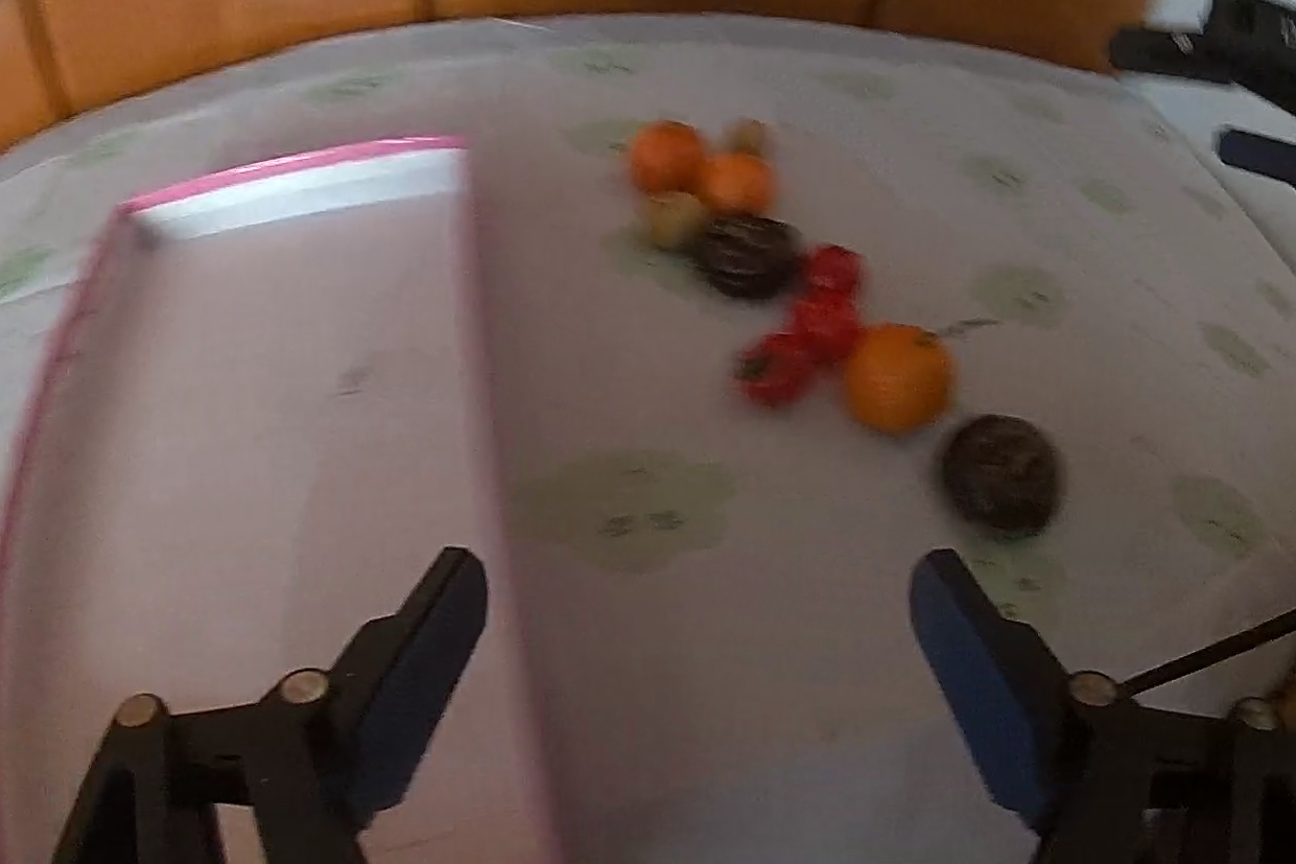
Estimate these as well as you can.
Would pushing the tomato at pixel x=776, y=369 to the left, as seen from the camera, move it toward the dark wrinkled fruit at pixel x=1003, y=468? No
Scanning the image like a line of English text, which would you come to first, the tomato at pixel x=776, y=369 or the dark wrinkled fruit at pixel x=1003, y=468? The tomato
